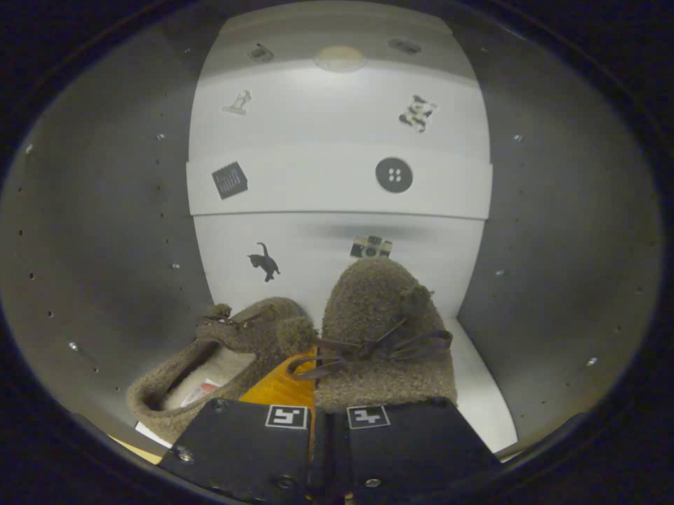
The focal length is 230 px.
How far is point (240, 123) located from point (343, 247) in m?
0.206

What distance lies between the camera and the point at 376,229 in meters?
0.250

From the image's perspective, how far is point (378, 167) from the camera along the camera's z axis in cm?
22.4

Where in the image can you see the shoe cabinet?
(102,231)

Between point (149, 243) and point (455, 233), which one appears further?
point (455, 233)

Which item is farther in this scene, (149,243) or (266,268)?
(266,268)

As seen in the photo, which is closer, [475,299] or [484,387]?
[484,387]

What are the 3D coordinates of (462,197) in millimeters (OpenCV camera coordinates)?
(145, -74, 231)

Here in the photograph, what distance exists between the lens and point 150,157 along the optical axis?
15.7 cm

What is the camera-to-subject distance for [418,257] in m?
0.262

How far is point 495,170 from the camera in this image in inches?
8.16

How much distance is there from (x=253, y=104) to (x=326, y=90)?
8.3 cm

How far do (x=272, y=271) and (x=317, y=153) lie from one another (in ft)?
0.543

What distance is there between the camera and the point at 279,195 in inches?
9.30

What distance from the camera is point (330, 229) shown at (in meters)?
0.251

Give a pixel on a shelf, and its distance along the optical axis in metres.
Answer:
[338,189], 0.233 metres

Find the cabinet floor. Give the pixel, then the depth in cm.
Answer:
(488,400), 15.4 cm

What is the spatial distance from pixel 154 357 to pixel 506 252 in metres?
0.415

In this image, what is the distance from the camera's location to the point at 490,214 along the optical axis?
0.232 meters

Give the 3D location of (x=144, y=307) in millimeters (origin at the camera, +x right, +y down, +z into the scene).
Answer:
(-197, 63, 169)
